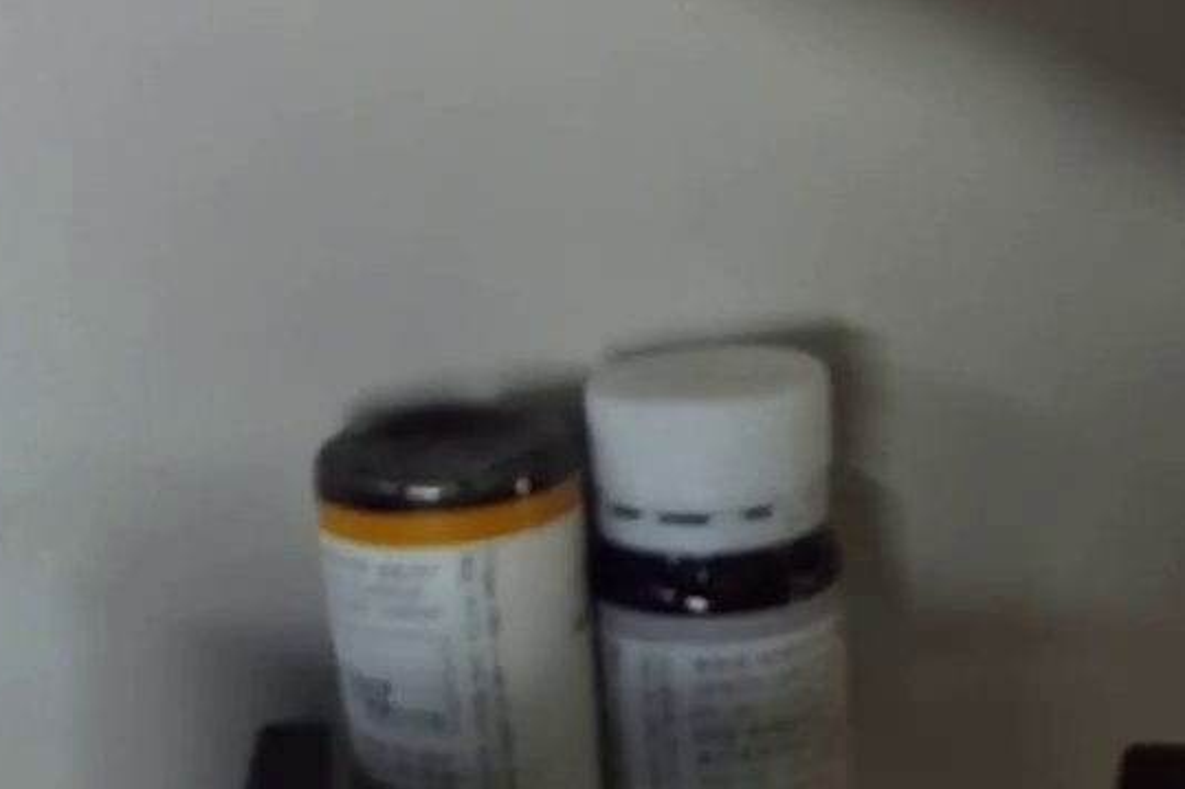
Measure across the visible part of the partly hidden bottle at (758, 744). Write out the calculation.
Actual span ≈ 2.2 cm
Edges: (609, 753), (846, 739)
Span in the image = √((846 − 609)² + (753 − 739)²) = 237 px
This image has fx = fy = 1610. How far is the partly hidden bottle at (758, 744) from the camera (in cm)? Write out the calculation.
Distance = focal length × actual span / span in the image = 1610 × 2.2 / 237 = 14.9 cm
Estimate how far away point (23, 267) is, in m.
0.14
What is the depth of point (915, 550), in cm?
16.5
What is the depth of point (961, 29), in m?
0.15
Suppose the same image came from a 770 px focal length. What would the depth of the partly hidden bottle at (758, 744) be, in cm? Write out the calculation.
Distance = focal length × actual span / span in the image = 770 × 2.2 / 237 = 7.1 cm
